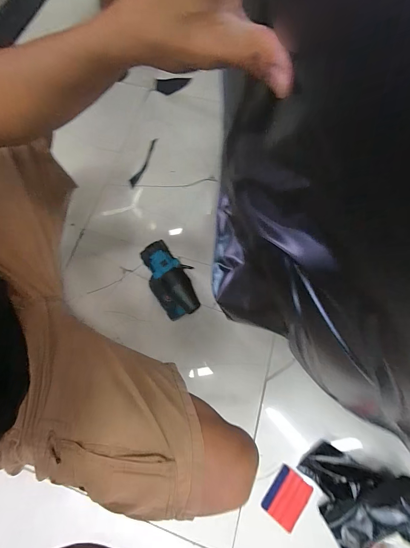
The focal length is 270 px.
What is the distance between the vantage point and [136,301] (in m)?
0.729

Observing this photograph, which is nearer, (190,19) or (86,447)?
(190,19)

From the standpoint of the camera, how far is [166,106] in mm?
956

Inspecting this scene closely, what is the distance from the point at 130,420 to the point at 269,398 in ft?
1.480

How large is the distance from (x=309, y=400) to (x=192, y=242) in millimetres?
490

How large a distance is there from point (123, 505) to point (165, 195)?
0.736 m

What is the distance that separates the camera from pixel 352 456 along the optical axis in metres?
0.636

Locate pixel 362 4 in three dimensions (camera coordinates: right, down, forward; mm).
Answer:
(134, -236, 250)

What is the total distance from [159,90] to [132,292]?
2.670 ft

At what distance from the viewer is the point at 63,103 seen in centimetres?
22.6

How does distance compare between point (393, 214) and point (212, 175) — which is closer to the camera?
point (393, 214)

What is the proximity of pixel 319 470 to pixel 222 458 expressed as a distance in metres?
0.380

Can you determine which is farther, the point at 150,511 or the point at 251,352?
the point at 251,352

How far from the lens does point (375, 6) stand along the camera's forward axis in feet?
0.835

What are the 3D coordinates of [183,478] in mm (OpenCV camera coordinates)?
(-31, 254, 349)

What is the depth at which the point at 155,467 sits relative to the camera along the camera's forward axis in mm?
344

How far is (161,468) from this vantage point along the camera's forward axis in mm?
345

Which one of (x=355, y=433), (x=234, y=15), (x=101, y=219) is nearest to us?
(x=234, y=15)

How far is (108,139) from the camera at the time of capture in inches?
34.48

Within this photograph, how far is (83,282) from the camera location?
2.379 feet

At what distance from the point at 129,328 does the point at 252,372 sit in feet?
1.077

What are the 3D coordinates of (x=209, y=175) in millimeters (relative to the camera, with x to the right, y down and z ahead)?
(6, -316, 862)

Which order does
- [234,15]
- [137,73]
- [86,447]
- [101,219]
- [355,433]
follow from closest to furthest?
[234,15], [86,447], [355,433], [101,219], [137,73]
